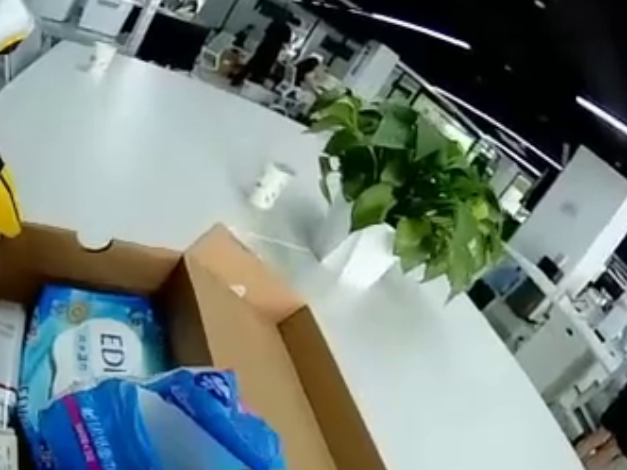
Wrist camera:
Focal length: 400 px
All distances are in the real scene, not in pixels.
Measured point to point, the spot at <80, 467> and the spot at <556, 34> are 178.0 inches apart.
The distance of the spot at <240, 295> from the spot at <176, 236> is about 6.8 inches.
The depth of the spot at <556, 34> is 123.3 inches.
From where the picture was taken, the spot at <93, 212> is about 17.2 inches away.
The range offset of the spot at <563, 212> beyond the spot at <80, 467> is 186.6 inches.
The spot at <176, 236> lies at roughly 19.5 inches from the camera.
